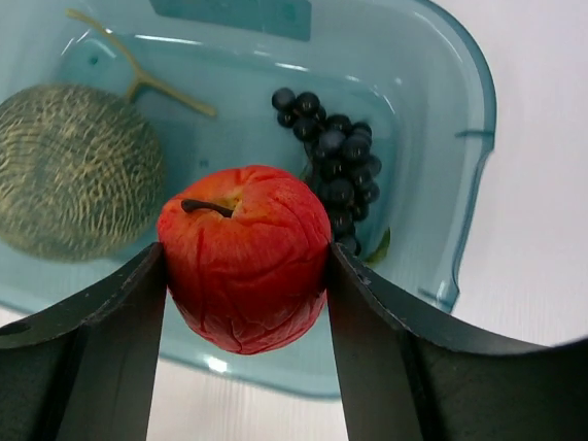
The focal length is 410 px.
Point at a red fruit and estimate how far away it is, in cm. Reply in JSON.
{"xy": [245, 270], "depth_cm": 12.2}
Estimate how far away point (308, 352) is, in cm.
24.7
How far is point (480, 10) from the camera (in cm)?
31.9
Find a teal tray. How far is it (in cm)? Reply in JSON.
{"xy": [230, 28], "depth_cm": 31.0}
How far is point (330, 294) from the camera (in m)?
0.14
